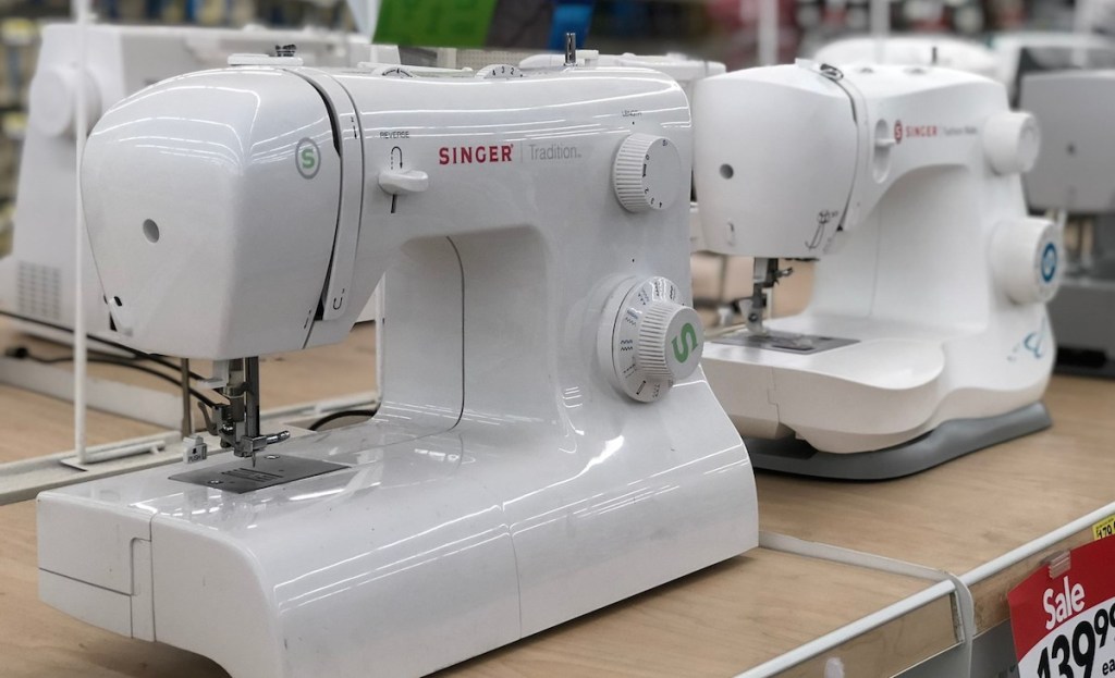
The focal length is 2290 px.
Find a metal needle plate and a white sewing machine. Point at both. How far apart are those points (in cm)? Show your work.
Metal needle plate: pixel (258, 473), depth ≈ 115.1 cm
White sewing machine: pixel (881, 266), depth ≈ 161.5 cm
Difference across the image ≈ 39.8 cm
Depth difference = 161.5 − 115.1 = 46.4 cm
Straight-line distance = √(difference across the image² + depth difference²) = √(39.8² + 46.4²) = 61.1 cm
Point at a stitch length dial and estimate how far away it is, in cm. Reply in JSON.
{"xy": [654, 340], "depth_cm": 124.9}
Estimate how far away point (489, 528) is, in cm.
114.8
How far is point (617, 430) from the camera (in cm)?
124.9
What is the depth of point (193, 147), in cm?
106.7
